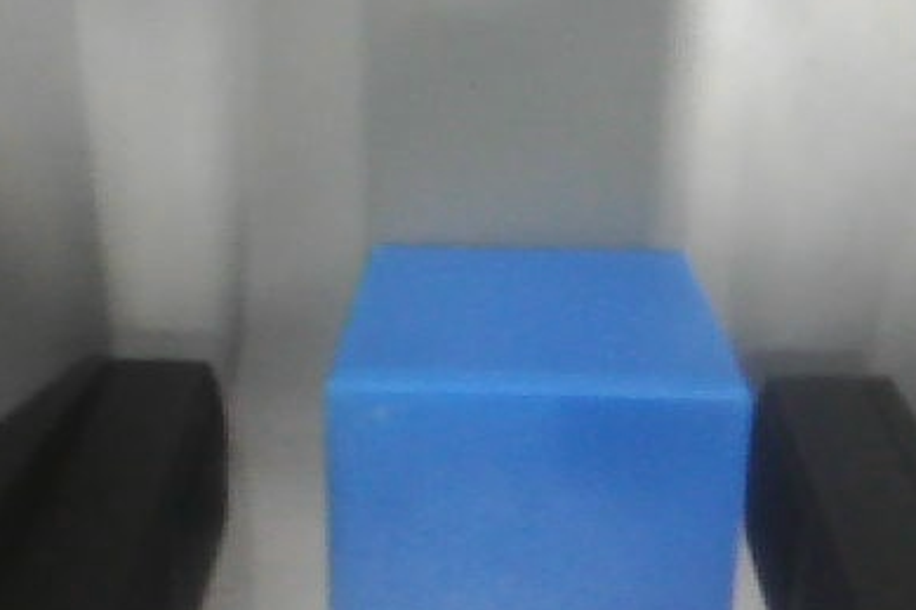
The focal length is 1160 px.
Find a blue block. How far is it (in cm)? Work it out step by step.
Position in the image: (540, 408)
Opposite edges: (331, 494), (743, 499)
Size in pixels = sqrt((743 - 331)^2 + (499 - 494)^2) = 412 px
Actual size ≈ 3.4 cm
Distance from the camera = focal length * actual size / size in pixels = 1160 * 3.4 / 412 = 9.6 cm
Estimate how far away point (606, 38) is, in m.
0.118
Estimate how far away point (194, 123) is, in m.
0.119
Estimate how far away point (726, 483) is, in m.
0.097
